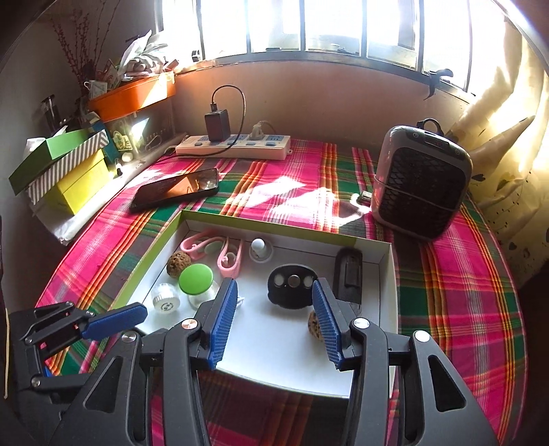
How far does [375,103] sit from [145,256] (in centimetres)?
51.5

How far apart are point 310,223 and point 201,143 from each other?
12.25 inches

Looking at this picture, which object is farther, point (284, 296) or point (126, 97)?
point (126, 97)

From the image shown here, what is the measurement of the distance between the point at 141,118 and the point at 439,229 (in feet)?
2.145

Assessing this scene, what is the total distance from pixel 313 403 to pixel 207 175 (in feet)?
1.137

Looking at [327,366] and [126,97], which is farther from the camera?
[126,97]

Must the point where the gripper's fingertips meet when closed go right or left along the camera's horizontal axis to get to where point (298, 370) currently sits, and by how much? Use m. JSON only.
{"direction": "right", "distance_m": 0.019}

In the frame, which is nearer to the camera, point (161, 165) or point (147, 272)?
point (147, 272)

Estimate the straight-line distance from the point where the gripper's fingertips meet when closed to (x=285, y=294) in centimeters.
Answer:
5.9

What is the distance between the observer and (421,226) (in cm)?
21.3

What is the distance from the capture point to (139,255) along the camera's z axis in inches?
9.35

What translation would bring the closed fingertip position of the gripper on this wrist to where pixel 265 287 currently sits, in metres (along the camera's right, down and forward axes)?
(-0.008, 0.019, 0.073)

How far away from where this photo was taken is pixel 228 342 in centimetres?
16.3

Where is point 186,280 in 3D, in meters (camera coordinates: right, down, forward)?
(-0.077, 0.045, 0.175)

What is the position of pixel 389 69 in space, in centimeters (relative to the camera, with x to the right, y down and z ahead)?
(25.4, -35.1, 30.9)

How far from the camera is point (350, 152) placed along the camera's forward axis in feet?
1.375

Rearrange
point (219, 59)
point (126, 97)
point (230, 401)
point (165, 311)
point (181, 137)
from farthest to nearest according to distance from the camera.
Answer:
point (181, 137) → point (219, 59) → point (126, 97) → point (165, 311) → point (230, 401)

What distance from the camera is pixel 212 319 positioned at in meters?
0.081

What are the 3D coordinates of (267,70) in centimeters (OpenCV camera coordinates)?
(-1.3, -38.3, 40.3)

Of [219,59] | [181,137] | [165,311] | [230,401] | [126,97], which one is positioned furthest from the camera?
[181,137]

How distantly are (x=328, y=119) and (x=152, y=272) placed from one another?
1.558ft

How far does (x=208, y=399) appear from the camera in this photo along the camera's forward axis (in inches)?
4.97

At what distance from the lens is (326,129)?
46.0 centimetres

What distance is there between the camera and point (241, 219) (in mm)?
224

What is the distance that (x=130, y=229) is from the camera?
0.273 metres

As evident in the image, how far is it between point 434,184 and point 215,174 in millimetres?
320

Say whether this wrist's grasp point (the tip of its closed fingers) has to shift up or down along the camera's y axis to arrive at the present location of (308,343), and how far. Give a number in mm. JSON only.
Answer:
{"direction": "down", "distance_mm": 60}
